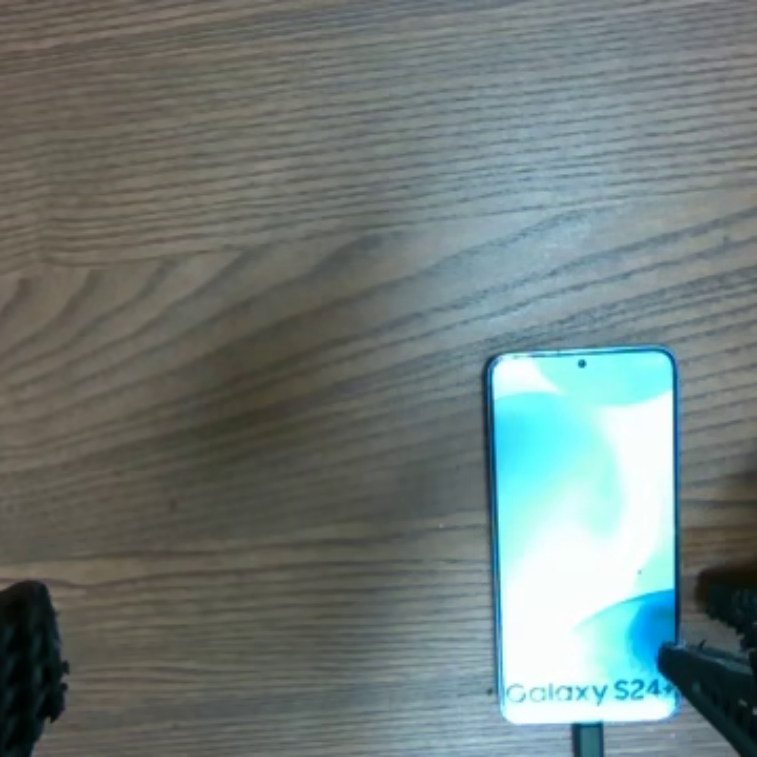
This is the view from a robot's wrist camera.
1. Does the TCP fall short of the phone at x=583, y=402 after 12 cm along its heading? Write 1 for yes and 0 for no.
1
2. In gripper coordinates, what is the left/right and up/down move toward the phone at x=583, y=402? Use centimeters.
7.7 right, 5.6 down
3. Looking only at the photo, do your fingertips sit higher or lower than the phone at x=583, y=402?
lower
